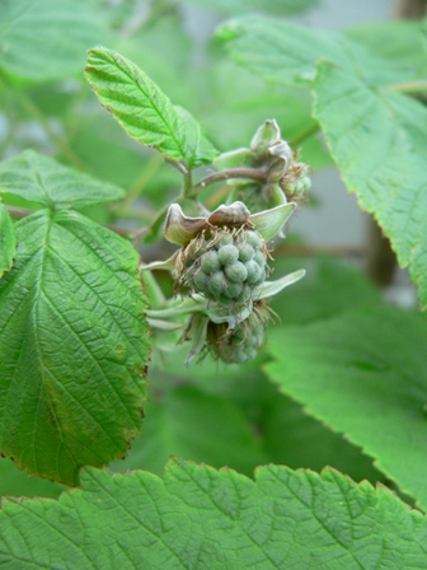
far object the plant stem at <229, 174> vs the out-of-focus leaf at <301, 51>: the out-of-focus leaf
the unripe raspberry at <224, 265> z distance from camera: 0.150m
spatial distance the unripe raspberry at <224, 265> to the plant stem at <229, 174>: 0.020m
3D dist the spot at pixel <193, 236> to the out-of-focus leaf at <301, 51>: 0.073m
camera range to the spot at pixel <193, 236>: 0.156m
